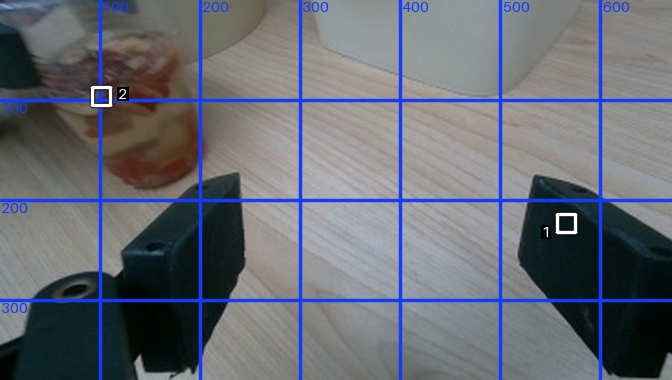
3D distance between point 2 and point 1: 0.16 meters
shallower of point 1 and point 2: point 1
